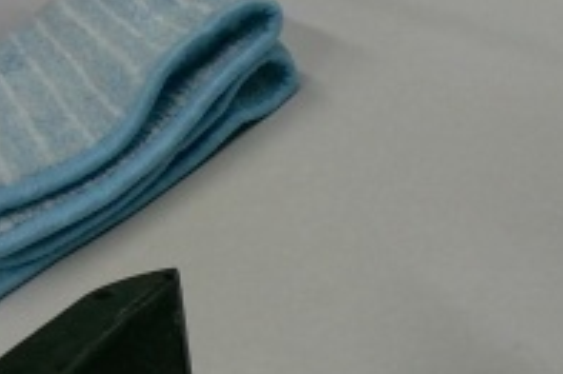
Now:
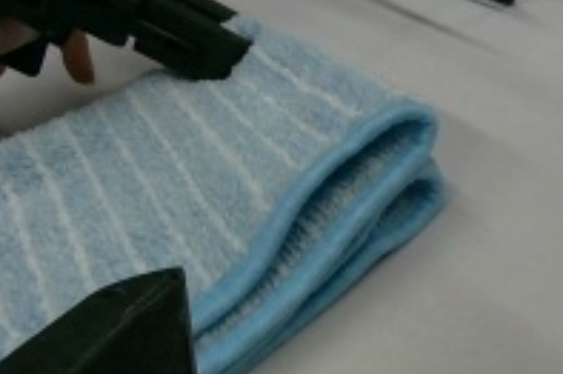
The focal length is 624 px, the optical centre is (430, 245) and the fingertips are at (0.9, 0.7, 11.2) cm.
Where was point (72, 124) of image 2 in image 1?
out of view
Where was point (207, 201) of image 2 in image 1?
[97, 87]
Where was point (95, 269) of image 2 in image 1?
[2, 145]
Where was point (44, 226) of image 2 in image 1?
out of view
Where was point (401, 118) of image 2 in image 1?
[249, 8]
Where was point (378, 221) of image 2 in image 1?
[237, 95]
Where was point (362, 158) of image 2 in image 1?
[223, 46]
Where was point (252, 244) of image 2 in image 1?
[128, 109]
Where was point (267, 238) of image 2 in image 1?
[139, 103]
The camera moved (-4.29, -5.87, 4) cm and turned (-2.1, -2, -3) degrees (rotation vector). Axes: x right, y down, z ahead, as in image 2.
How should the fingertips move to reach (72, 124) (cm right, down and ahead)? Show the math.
Same point in image 1: out of view, so can't triangulate
Depth ≈ 22.8 cm
Right of the camera = (x - centre x) * depth / focal length = (72 - 430) * 22.8 / 624 = -13.1 cm
Down from the camera = (y - centre y) * depth / focal length = (124 - 245) * 22.8 / 624 = -4.4 cm
Offset = (right, down, depth) - fingertips = (-13.1, -4.4, 22.8) - (0.9, 0.7, 11.2) = (-14.0, -5.1, 11.6) cm
If I closed now, would that point be between the fingertips? no
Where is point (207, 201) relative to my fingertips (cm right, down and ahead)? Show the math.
Same point in image 1: (97, 87)
Lens distortion: small
Without the rotation = (97, 87) rotated by (2.1, 2, 3) degrees = (130, 49)
Parallax in y = 49 - 201 = -152 px
Pixels from centre = 49 - 245 = -196 px
Depth = (focal length * move down - pixels from centre * move ahead) / parallax = (624 * (-5.87) - (-196) * 4) / (-152) = (-3662.88 - (-784)) / (-152) = -2878.88 / (-152) = 18.9 cm
Right of the camera = (x - centre x) * depth / focal length = (207 - 430) * 18.9 / 624 = -6.8 cm
Down from the camera = (y - centre y) * depth / focal length = (201 - 245) * 18.9 / 624 = -1.3 cm
Offset = (right, down, depth) - fingertips = (-6.8, -1.3, 18.9) - (0.9, 0.7, 11.2) = (-7.7, -2.0, 7.7) cm
If I closed now, would that point be between the fingertips? no
